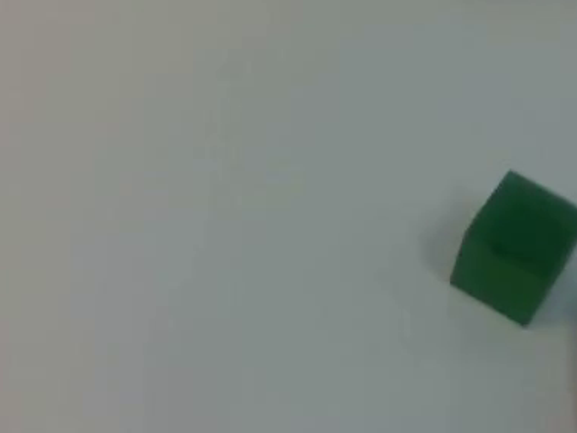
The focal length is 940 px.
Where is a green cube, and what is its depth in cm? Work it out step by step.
Location: (522, 237)
Endpoints: (484, 301), (548, 191)
Span in pixels = √((548 − 484)² + (301 − 191)²) = 127 px
Real span ≈ 6.6 cm
Depth = focal length × real span ÷ span in pixels = 940 × 6.6 ÷ 127 = 48.9 cm
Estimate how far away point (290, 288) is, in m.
0.502
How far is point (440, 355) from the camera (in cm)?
49.1
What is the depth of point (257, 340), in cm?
48.6
